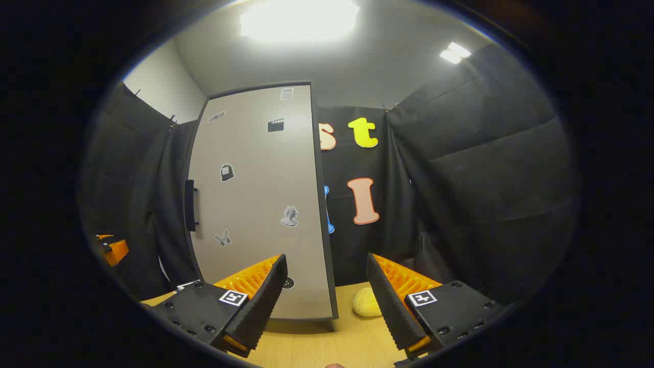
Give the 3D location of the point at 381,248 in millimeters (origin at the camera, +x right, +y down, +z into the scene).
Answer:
(285, 363, 787)

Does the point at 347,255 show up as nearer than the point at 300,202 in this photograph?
No

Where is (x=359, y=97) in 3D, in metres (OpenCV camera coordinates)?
(0.245, -0.790, 1.093)

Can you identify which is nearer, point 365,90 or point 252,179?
point 252,179

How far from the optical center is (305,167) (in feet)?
1.059

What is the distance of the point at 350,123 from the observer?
965 millimetres

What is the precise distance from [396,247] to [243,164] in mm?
807

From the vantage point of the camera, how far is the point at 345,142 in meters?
0.920

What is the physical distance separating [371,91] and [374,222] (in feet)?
3.620

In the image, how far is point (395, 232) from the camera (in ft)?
2.560

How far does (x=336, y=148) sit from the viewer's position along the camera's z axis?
2.957ft

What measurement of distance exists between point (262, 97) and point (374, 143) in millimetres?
745

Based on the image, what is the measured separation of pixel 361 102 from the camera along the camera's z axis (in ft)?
3.593

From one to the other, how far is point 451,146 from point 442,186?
0.208m

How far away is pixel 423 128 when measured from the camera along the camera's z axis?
2.277 feet

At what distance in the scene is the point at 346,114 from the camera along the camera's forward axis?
0.987m

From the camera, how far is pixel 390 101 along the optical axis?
41.88 inches

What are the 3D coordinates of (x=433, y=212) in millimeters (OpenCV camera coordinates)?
(484, 131, 645)

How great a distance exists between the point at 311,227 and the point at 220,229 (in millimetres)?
184

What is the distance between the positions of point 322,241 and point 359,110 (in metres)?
1.034

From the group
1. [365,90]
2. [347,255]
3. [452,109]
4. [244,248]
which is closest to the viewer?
[244,248]

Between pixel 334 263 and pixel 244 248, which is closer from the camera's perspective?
pixel 244 248

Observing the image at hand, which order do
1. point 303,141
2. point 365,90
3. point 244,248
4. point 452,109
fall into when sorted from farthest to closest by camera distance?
point 365,90 → point 452,109 → point 303,141 → point 244,248
